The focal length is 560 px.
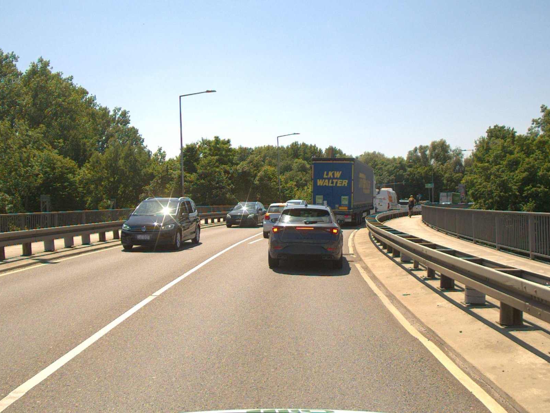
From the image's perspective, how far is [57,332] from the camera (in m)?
6.54

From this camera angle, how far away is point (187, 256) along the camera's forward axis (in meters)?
15.9

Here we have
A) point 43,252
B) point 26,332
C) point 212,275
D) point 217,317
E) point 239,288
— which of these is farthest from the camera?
point 43,252

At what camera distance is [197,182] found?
59960mm

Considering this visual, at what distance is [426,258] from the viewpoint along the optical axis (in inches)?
366

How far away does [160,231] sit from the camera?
57.3 feet

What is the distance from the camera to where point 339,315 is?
7.74m

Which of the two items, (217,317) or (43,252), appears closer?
(217,317)

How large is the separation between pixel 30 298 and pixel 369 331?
214 inches

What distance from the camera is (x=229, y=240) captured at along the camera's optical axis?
22538 millimetres

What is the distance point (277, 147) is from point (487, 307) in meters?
56.4

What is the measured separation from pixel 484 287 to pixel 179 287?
5524 millimetres

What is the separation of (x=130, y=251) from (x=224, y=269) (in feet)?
18.8

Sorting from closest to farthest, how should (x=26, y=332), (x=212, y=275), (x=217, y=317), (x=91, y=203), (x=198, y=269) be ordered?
(x=26, y=332) < (x=217, y=317) < (x=212, y=275) < (x=198, y=269) < (x=91, y=203)

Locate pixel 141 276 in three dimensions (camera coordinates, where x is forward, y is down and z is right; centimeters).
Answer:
(1156, 140, -281)

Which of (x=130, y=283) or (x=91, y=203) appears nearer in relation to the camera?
(x=130, y=283)

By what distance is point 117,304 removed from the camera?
27.4ft

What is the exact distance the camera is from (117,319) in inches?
286

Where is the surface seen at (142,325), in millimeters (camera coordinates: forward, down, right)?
(6994, 1433, -1676)

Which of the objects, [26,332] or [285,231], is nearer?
[26,332]

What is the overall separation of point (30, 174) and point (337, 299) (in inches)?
2285

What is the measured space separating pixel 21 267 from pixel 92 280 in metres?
2.68

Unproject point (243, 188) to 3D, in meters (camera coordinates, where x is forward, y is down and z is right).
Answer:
(61.43, -1.96, -3.49)
